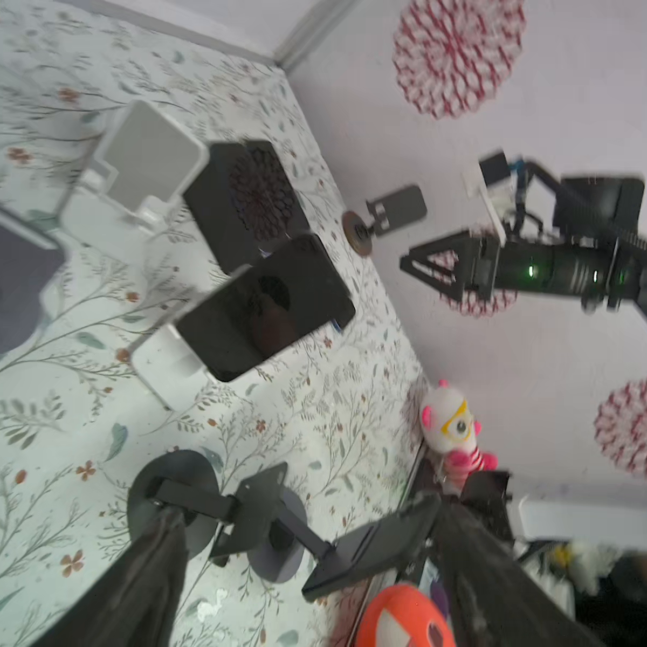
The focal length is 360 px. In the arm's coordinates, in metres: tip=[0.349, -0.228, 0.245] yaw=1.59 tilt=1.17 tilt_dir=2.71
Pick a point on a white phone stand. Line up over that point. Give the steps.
White phone stand: pixel (166, 367)
Where the gripper would land: (51, 538)
Error right in the image ~ 0.050 m
Error up in the image ~ 0.127 m
Image right, in the arm's axes = (cos(yaw), sin(yaw)) = (cos(1.59), sin(1.59)) = (-0.019, 1.000)
Image up, in the arm's axes = (-sin(yaw), cos(yaw)) = (-1.000, -0.019)
Move = error right * image right + error up * image up = 0.050 * (-0.019, 1.000) + 0.127 * (-1.000, -0.019) = (-0.128, 0.048) m
Target = tip + move = (0.349, -0.228) + (-0.128, 0.048) = (0.221, -0.180) m
Distance to move = sqrt((-0.128)**2 + 0.048**2) = 0.137 m
Lined up already (within 0.02 m)? 0.137 >= 0.02, so no
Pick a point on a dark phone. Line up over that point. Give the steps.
Dark phone: pixel (268, 313)
Where the gripper would land: (51, 538)
Error right in the image ~ 0.083 m
Error up in the image ~ 0.150 m
Image right, in the arm's axes = (cos(yaw), sin(yaw)) = (cos(1.59), sin(1.59)) = (-0.019, 1.000)
Image up, in the arm's axes = (-sin(yaw), cos(yaw)) = (-1.000, -0.019)
Move = error right * image right + error up * image up = 0.083 * (-0.019, 1.000) + 0.150 * (-1.000, -0.019) = (-0.152, 0.080) m
Target = tip + move = (0.349, -0.228) + (-0.152, 0.080) = (0.197, -0.148) m
Distance to move = sqrt((-0.152)**2 + 0.080**2) = 0.172 m
Lined up already (within 0.02 m)? 0.172 >= 0.02, so no
